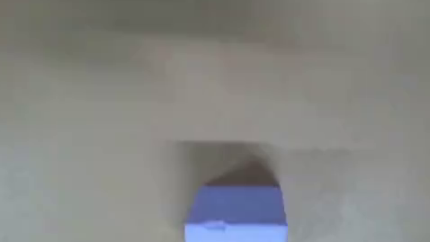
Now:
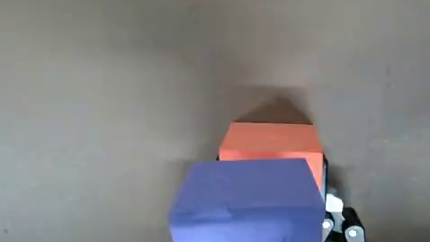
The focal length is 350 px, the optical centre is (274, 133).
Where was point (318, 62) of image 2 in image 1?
[303, 241]
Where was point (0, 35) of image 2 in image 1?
out of view
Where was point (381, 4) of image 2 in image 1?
[363, 198]
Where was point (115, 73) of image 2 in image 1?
[108, 236]
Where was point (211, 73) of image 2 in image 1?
out of view
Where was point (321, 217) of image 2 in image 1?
moved
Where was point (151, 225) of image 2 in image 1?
out of view
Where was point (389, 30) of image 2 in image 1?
[368, 219]
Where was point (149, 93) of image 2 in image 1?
out of view
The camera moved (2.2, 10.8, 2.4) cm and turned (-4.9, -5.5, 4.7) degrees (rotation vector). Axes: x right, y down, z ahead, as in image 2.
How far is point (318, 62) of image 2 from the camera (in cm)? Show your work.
In image 1: (303, 241)
Lens distortion: small
Without the rotation = (303, 241) rotated by (4.9, 5.5, -4.7) degrees = (344, 206)
Shift in y = 206 - 62 = 144 px
Pixels from centre = 206 - 133 = 73 px
Depth = (focal length * move down - pixels from centre * move ahead) / shift = (350 * 10.8 - 73 * 2.4) / 144 = (3780 - 175.2) / 144 = 3604.8 / 144 = 25.0 cm
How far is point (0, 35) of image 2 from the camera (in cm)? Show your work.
In image 1: out of view, so can't triangulate
Depth by eye ≈ 24.7 cm
